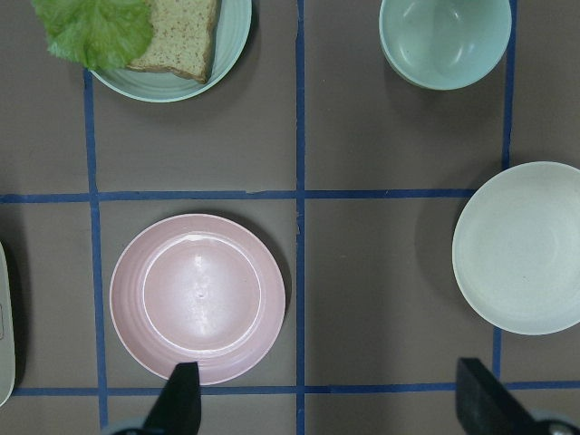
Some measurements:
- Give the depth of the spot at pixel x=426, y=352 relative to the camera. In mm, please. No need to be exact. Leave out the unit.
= 527
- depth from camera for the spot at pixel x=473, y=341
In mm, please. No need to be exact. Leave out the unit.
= 525
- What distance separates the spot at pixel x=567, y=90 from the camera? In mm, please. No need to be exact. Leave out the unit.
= 488
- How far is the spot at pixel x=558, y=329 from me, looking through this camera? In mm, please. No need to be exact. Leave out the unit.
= 497
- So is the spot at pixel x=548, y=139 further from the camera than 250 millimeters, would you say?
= Yes
